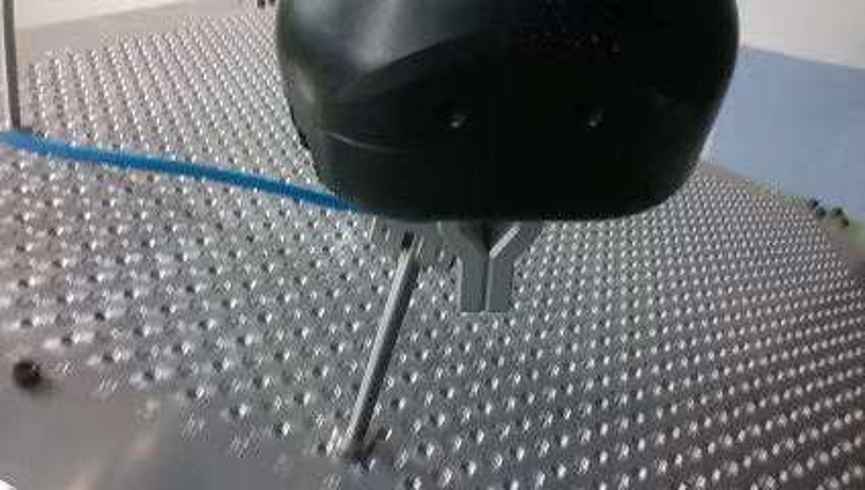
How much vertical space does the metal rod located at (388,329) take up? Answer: It stands 10.4 cm high.
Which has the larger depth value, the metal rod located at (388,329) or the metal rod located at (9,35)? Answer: The metal rod located at (9,35), by depth.
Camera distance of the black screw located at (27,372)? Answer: 24.5 cm.
